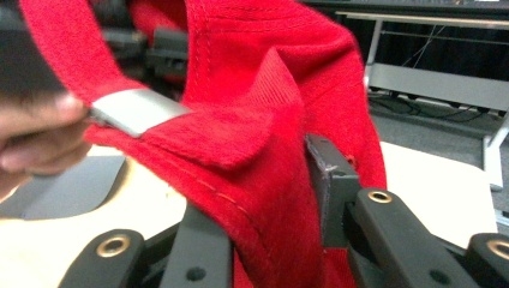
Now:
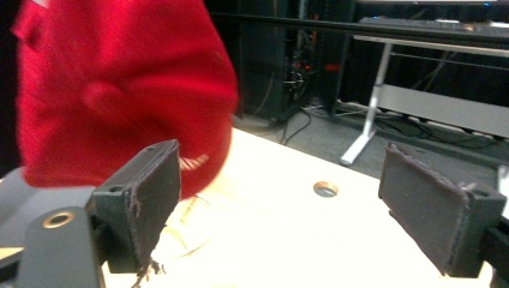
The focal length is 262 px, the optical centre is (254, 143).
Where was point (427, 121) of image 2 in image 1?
[416, 98]
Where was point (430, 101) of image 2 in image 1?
[419, 77]
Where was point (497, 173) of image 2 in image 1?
[483, 143]
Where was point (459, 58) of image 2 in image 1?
[446, 33]
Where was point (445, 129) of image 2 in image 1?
[433, 104]
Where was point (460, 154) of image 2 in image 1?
[448, 127]
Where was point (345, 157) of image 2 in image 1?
hidden
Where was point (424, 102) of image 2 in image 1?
[414, 78]
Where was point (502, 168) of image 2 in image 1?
[487, 138]
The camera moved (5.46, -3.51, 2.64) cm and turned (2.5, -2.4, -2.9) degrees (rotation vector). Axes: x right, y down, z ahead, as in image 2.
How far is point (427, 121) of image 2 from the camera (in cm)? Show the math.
Match in image 1: (416, 98)
Lens distortion: small
Without the rotation = (416, 98) rotated by (-2.5, 2.4, 2.9) degrees = (432, 117)
Disparity in x = 432 − 427 = 5 px, too small to triangulate
Depth ≈ 194.5 cm
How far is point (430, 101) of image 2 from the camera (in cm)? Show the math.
Match in image 1: (419, 77)
Lens distortion: small
Without the rotation = (419, 77) rotated by (-2.5, 2.4, 2.9) degrees = (436, 96)
Disparity in x = 436 − 430 = 6 px, too small to triangulate
Depth ≈ 148.1 cm
